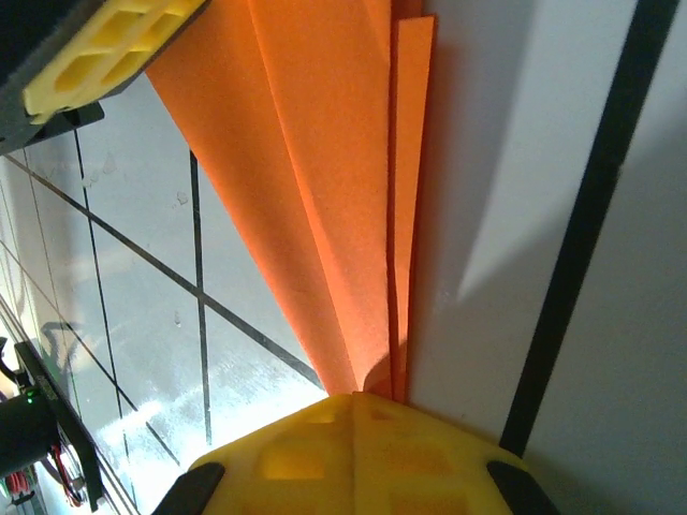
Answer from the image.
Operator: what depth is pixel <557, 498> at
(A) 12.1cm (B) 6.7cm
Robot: B
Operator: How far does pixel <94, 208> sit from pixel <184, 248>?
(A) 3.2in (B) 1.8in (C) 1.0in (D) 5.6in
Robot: A
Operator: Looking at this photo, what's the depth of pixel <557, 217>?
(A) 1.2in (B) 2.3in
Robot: B
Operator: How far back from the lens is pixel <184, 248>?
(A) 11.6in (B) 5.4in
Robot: B
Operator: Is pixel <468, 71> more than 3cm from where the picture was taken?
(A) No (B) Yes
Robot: B
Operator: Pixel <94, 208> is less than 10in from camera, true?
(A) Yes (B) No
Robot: A
